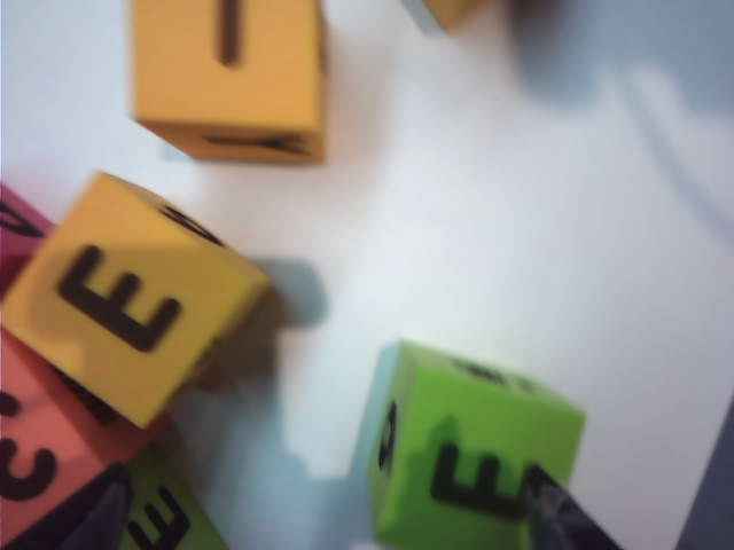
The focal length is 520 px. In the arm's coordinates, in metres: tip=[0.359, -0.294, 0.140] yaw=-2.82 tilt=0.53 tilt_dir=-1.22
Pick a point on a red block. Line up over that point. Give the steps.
Red block: at (62, 435)
Where the gripper would land: (356, 383)
Gap right in the picture ≈ -0.077 m
Gap up in the picture ≈ -0.006 m
Picture right, in the arm's axes = (cos(yaw), sin(yaw)) = (cos(-2.82), sin(-2.82)) = (-0.949, -0.316)
Picture up, in the arm's axes = (-sin(yaw), cos(yaw)) = (0.316, -0.949)
Move = gap right · picture right + gap up · picture up = -0.077 · (-0.949, -0.316) + (-0.006) · (0.316, -0.949) = (0.071, 0.030) m
New position = tip + move = (0.359, -0.294) + (0.071, 0.030) = (0.430, -0.264) m
Distance to move = √(0.071² + 0.030²) = 0.077 m
Lined up already (within 0.02 m)? 0.077 ≥ 0.02, so no
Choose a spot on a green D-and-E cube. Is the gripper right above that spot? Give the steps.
Green D-and-E cube: at (465, 429)
Where the gripper would land: (356, 383)
Gap right in the picture ≈ 0.034 m
Gap up in the picture ≈ -0.004 m
Picture right, in the arm's axes = (cos(yaw), sin(yaw)) = (cos(-2.82), sin(-2.82)) = (-0.949, -0.316)
Picture up, in the arm's axes = (-sin(yaw), cos(yaw)) = (0.316, -0.949)
Move = gap right · picture right + gap up · picture up = 0.034 · (-0.949, -0.316) + (-0.004) · (0.316, -0.949) = (-0.034, -0.007) m
New position = tip + move = (0.359, -0.294) + (-0.034, -0.007) = (0.325, -0.301) m
Distance to move = √((-0.034)² + (-0.007)²) = 0.035 m
Lined up (within 0.02 m)? 0.035 ≥ 0.02, so no
